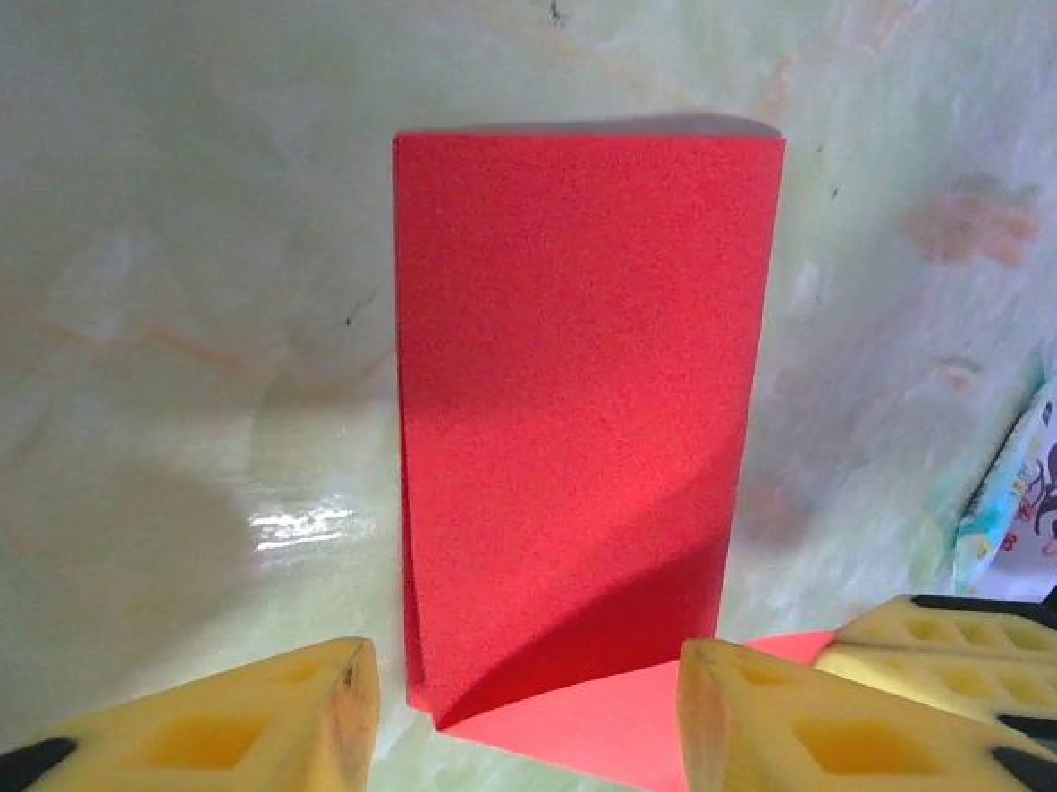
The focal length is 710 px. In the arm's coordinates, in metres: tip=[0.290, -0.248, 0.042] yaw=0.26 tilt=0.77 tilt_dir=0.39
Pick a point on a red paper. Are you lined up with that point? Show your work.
Red paper: pixel (580, 274)
Going straight down, the gripper lands at: (401, 536)
Offset right in the picture ≈ 0.037 m
Offset up in the picture ≈ 0.039 m
Picture right, in the arm's axes = (cos(yaw), sin(yaw)) = (cos(0.26), sin(0.26)) = (0.966, 0.257)
Picture up, in the arm's axes = (-sin(yaw), cos(yaw)) = (-0.257, 0.966)
Move = offset right × picture right + offset up × picture up = 0.037 × (0.966, 0.257) + 0.039 × (-0.257, 0.966) = (0.026, 0.047) m
Target = tip + move = (0.290, -0.248) + (0.026, 0.047) = (0.316, -0.201) m
Distance to move = √(0.026² + 0.047²) = 0.054 m
Lined up (within 0.02 m)? 0.054 ≥ 0.02, so no
